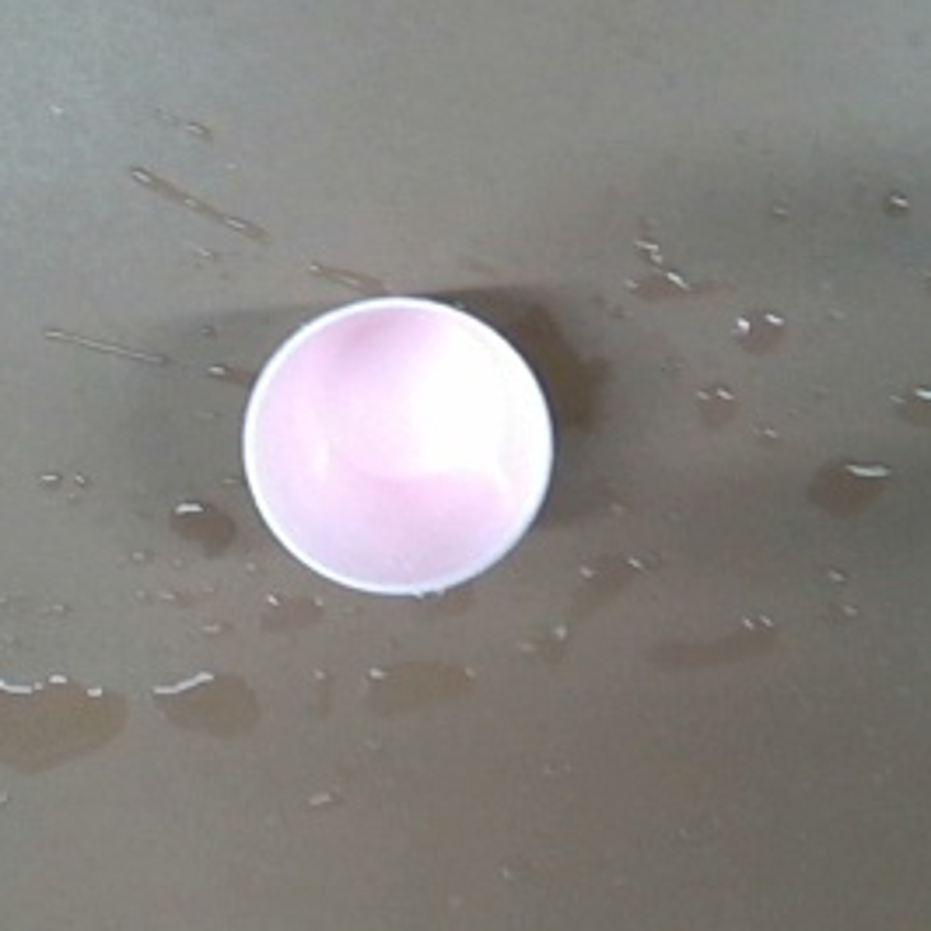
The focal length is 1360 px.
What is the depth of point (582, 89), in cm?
40.0
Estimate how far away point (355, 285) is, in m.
0.414
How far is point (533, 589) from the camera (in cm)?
44.2
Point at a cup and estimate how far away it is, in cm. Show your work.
Pixel: (400, 421)
Opposite edges: (243, 446), (551, 446)
Size in the image = 551 - 243 = 308 px
Physical size: about 7.8 cm
Depth = focal length * physical size / size in the image = 1360 * 7.8 / 308 = 34.4 cm
